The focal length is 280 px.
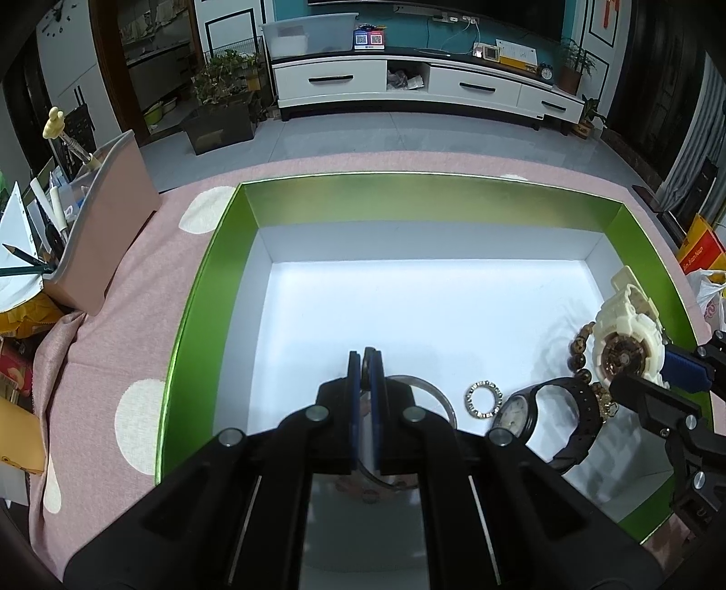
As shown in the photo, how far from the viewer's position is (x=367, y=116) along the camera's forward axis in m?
1.371

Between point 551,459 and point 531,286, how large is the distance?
12.5cm

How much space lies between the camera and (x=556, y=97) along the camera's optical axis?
117.9 centimetres

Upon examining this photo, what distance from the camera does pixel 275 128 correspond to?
1335 mm

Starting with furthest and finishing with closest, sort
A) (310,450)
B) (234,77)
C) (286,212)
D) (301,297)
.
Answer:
(234,77), (301,297), (286,212), (310,450)

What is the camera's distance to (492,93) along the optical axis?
1236 mm

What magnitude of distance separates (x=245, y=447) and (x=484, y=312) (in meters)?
0.160

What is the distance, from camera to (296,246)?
7.15 inches

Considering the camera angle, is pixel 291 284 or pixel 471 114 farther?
pixel 471 114

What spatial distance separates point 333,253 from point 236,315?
0.080 m

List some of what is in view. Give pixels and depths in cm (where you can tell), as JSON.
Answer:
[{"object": "black watch", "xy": [544, 417], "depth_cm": 12.9}, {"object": "silver bangle", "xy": [438, 395]}]

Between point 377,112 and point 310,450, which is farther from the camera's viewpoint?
point 377,112

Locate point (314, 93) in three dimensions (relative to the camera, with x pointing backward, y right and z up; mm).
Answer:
(-1242, -265, 1065)

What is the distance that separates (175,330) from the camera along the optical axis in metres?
0.169

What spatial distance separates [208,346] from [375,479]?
0.102 m

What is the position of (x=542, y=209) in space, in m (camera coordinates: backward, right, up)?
(-0.153, 0.119, 0.052)

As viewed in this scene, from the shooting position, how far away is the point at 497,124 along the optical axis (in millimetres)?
1406

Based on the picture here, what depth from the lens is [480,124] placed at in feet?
4.511
